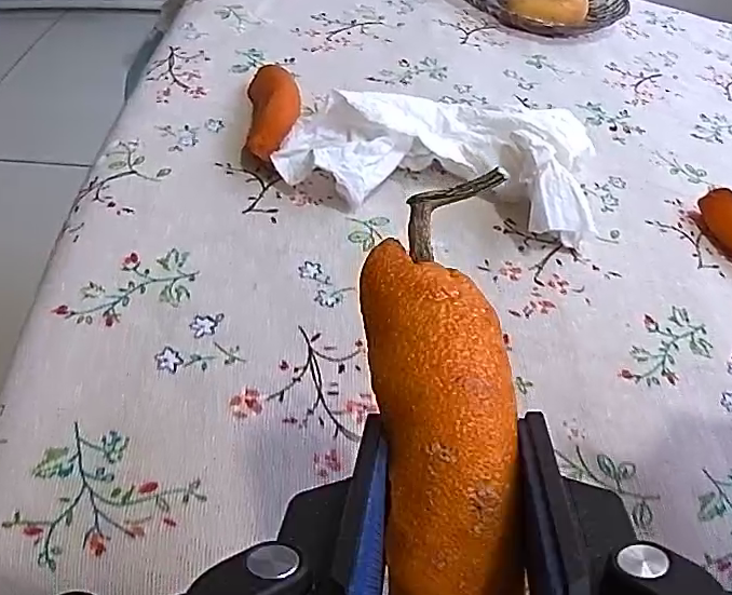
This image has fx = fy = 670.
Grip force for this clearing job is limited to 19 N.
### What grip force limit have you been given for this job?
The grip force limit is 19 N.

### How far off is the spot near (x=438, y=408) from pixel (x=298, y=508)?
roughly 28 mm

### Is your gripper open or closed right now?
It is closed around an orange object with a stem.

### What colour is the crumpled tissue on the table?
White.

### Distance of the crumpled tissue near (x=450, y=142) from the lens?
roughly 282 mm

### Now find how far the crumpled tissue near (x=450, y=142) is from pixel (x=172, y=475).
roughly 182 mm

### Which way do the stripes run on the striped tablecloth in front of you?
The tablecloth isn't striped; it has a pattern of flowers and sprigs.

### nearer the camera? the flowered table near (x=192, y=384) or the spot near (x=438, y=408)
the spot near (x=438, y=408)

